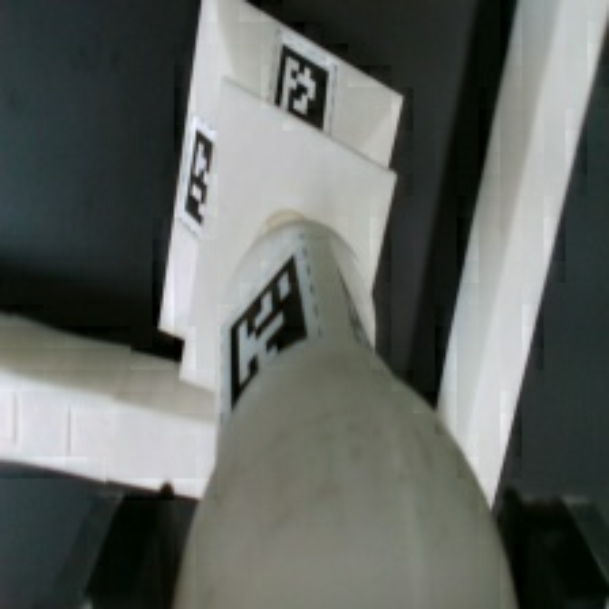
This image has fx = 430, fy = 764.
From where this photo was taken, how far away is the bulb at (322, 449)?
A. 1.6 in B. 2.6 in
B
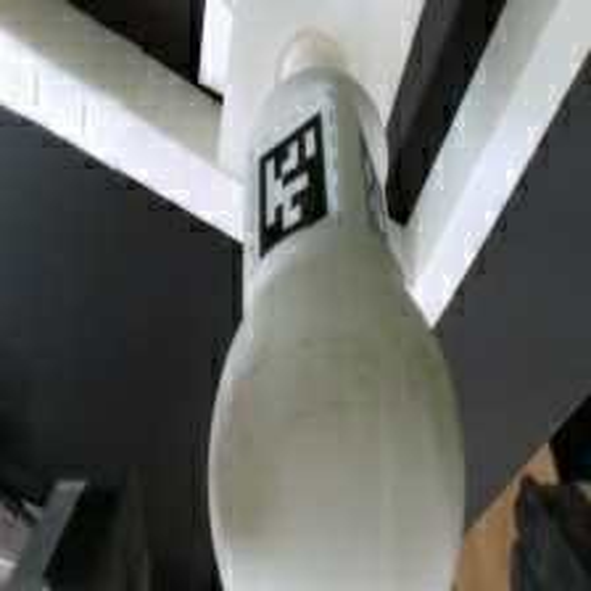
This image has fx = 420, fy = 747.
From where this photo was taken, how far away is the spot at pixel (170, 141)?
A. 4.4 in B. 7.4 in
B
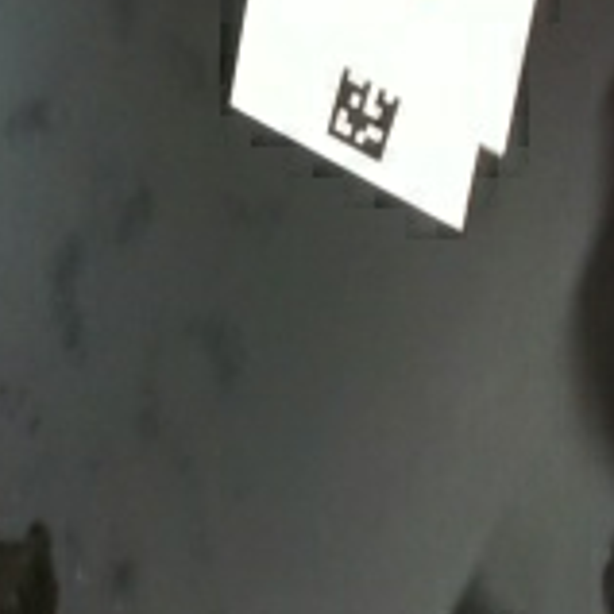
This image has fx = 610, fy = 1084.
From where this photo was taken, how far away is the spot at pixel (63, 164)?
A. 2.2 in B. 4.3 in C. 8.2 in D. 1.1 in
C
